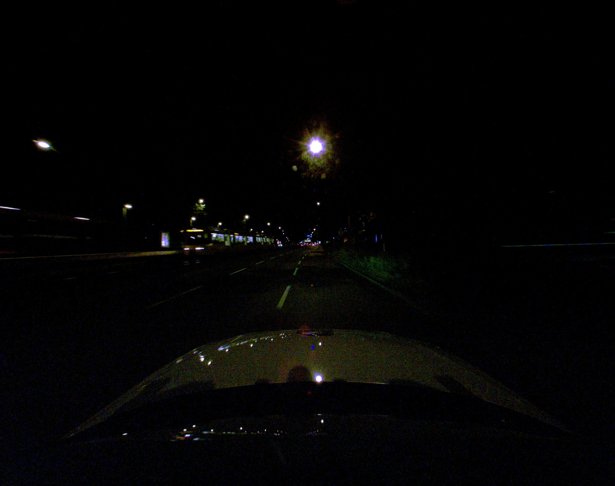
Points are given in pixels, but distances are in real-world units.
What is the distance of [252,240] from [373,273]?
120 feet

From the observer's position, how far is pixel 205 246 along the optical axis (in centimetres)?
2569

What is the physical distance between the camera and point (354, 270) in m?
12.3

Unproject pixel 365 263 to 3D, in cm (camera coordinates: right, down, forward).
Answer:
(297, 118, 1287)

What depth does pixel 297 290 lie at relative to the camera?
7.67 m

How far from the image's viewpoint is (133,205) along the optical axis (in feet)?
115

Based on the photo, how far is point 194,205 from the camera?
1907 inches

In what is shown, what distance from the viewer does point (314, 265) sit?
16.3 metres

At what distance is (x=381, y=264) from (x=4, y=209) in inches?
776

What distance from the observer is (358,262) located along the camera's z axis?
13.5 meters

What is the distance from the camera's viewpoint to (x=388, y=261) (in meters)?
11.2

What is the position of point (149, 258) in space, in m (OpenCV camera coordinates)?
(-15.30, 1.52, 21.74)

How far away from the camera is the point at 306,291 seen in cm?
748

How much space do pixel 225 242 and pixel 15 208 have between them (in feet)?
63.0

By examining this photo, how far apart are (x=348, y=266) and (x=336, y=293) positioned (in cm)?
715

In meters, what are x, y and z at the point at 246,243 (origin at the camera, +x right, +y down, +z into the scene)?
(-11.18, 0.35, 39.50)

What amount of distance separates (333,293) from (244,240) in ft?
110
